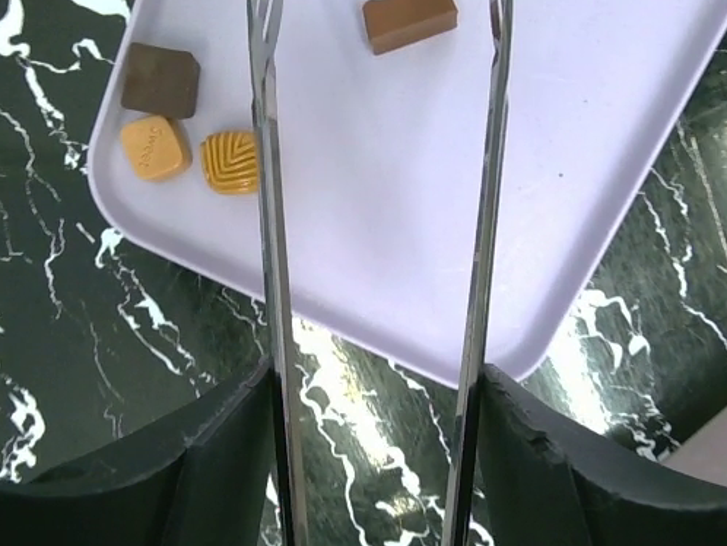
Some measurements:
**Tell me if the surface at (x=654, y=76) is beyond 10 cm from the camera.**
Yes.

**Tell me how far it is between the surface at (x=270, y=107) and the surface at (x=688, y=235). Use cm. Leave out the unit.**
19.3

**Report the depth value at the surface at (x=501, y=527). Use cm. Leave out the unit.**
11.4

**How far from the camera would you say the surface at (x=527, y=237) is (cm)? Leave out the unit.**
25.1

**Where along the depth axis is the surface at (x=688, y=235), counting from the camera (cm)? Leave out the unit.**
24.8

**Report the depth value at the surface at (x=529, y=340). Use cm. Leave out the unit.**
25.4

